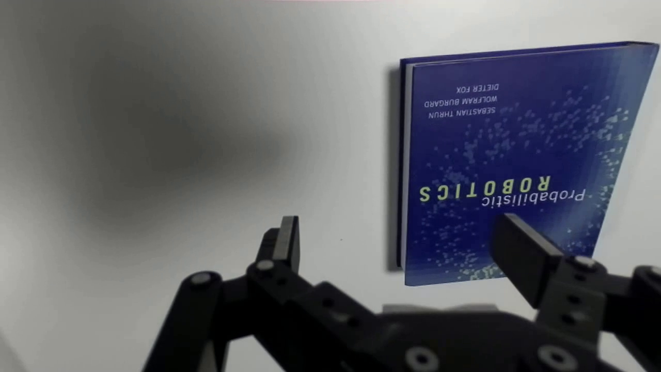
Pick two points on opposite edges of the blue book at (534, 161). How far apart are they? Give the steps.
Physical size ≈ 20.9 cm
Edges: (401, 172), (623, 155)
Apparent size = √((623 − 401)² + (172 − 155)²) = 223 px
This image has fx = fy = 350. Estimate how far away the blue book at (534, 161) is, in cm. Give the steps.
Depth = focal length × physical size ÷ apparent size = 350 × 20.9 ÷ 223 = 32.8 cm
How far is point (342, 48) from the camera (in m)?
0.312
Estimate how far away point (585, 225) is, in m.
0.364
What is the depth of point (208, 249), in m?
0.395
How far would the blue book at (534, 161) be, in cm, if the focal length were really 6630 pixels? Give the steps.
Depth = focal length × physical size ÷ apparent size = 6630 × 20.9 ÷ 223 = 621.4 cm
